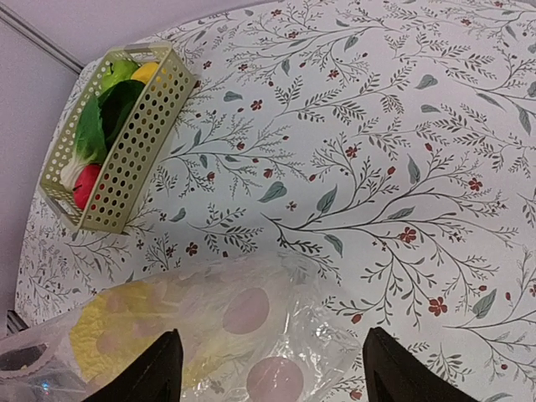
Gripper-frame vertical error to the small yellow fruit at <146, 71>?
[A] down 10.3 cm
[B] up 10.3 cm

B

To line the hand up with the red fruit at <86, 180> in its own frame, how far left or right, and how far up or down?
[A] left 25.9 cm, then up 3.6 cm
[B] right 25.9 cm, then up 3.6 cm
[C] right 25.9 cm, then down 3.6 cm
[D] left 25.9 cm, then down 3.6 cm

D

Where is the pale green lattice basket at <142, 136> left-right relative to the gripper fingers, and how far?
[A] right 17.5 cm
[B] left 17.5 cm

B

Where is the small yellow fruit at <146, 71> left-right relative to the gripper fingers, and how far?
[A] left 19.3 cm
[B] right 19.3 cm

A

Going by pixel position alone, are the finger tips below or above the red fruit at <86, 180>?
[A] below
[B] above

A

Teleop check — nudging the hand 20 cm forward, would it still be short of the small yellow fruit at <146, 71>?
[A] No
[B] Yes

B

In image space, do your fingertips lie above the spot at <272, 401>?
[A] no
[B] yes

B

